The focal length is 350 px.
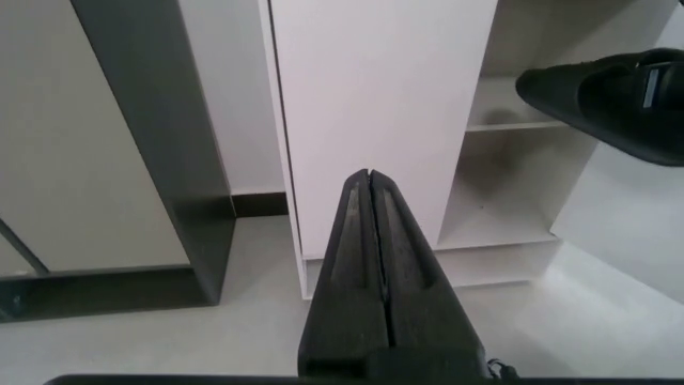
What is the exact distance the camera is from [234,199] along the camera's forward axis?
585 mm

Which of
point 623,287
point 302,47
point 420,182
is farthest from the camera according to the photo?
point 623,287

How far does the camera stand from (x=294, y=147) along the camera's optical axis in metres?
0.320

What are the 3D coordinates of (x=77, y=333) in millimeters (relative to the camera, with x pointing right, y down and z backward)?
(-346, 178, -451)

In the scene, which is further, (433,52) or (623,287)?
(623,287)

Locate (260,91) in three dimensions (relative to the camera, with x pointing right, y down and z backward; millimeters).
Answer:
(-111, -144, -475)

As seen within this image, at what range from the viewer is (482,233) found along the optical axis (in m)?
0.449

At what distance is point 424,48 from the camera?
0.274m

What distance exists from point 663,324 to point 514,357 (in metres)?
0.221

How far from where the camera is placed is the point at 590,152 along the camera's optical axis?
0.374 metres

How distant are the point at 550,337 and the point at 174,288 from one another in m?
0.505

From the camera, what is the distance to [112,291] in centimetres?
47.0

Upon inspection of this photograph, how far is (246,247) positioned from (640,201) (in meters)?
0.508

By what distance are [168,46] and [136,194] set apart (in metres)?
0.162

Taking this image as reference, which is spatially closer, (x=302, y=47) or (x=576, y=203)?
(x=302, y=47)

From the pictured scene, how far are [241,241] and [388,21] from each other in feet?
1.369

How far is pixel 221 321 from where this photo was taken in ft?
1.520

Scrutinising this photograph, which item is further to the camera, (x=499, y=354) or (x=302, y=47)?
(x=499, y=354)

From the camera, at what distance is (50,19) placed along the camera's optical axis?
9.23 inches

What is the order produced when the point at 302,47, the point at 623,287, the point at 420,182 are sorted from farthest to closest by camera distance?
the point at 623,287 → the point at 420,182 → the point at 302,47

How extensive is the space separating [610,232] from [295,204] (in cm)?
35.7

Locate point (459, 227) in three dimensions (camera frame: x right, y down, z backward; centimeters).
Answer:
(15.4, 3.9, -45.7)

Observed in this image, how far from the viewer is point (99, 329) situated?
0.455 meters
